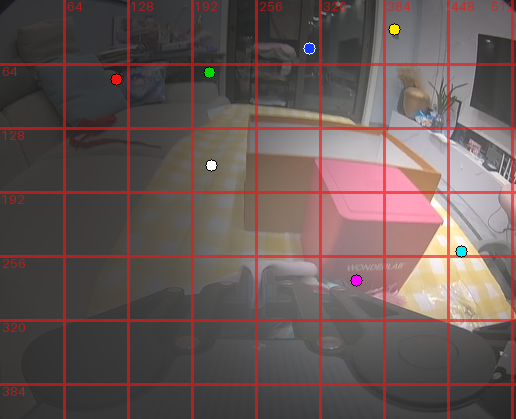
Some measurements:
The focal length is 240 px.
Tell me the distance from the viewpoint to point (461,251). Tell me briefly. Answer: That's 31.3 centimeters.
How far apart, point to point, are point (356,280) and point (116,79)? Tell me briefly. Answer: About 160.1 centimeters apart.
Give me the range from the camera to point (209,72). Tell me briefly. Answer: About 224.9 centimeters from the camera.
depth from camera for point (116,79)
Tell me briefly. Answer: Close to 111.7 centimeters.
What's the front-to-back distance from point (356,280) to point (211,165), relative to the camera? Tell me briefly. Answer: 27.3 centimeters, approximately.
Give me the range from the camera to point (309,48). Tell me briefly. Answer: It's 222.1 centimeters away.
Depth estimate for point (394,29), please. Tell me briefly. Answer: Depth: 178.9 centimeters.
